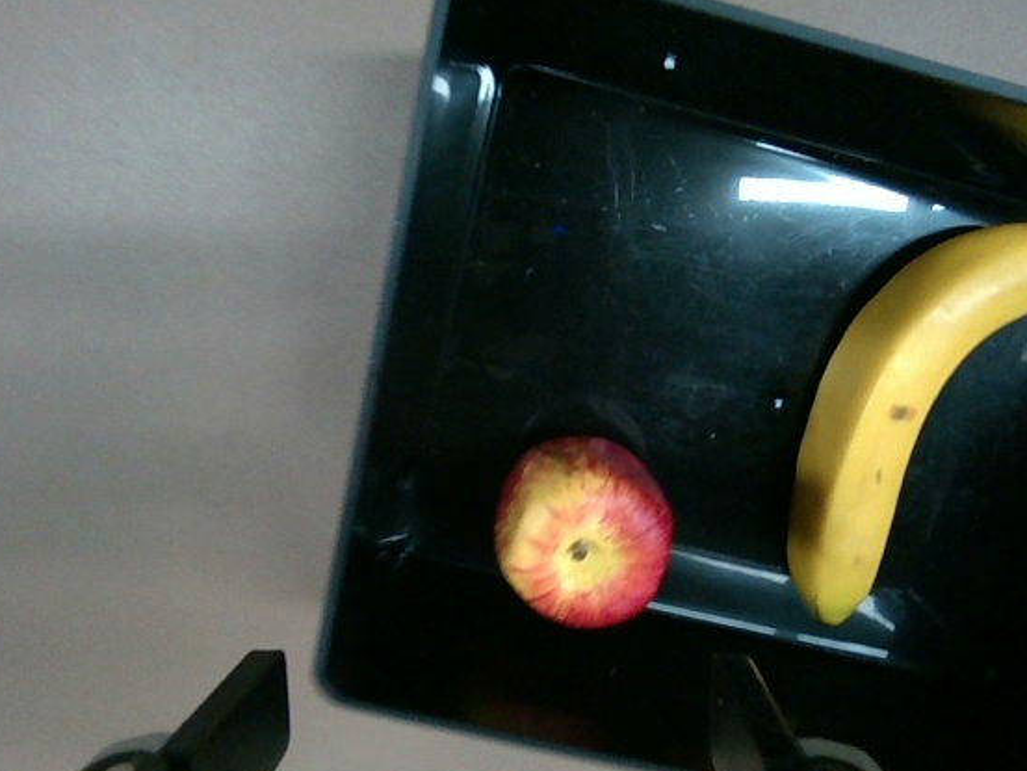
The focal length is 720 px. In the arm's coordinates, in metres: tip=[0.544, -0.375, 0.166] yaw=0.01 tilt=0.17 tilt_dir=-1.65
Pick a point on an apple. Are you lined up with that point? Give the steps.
Apple: pixel (582, 556)
Going straight down, the gripper lands at: (520, 514)
Offset right in the picture ≈ 0.023 m
Offset up in the picture ≈ -0.015 m
Picture right, in the arm's axes = (cos(yaw), sin(yaw)) = (cos(0.01), sin(0.01)) = (1.000, 0.010)
Picture up, in the arm's axes = (-sin(yaw), cos(yaw)) = (-0.010, 1.000)
Move = offset right × picture right + offset up × picture up = 0.023 × (1.000, 0.010) + (-0.015) × (-0.010, 1.000) = (0.023, -0.015) m
Target = tip + move = (0.544, -0.375) + (0.023, -0.015) = (0.567, -0.390) m
Distance to move = √(0.023² + (-0.015)²) = 0.027 m
Lined up (within 0.02 m)? 0.027 ≥ 0.02, so no
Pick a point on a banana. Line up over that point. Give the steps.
Banana: pixel (883, 431)
Going straight down, the gripper lands at: (520, 514)
Offset right in the picture ≈ 0.141 m
Offset up in the picture ≈ 0.025 m
Picture right, in the arm's axes = (cos(yaw), sin(yaw)) = (cos(0.01), sin(0.01)) = (1.000, 0.010)
Picture up, in the arm's axes = (-sin(yaw), cos(yaw)) = (-0.010, 1.000)
Move = offset right × picture right + offset up × picture up = 0.141 × (1.000, 0.010) + 0.025 × (-0.010, 1.000) = (0.141, 0.026) m
Target = tip + move = (0.544, -0.375) + (0.141, 0.026) = (0.685, -0.349) m
Distance to move = √(0.141² + 0.026²) = 0.143 m
Already lined up (within 0.02 m)? 0.143 ≥ 0.02, so no
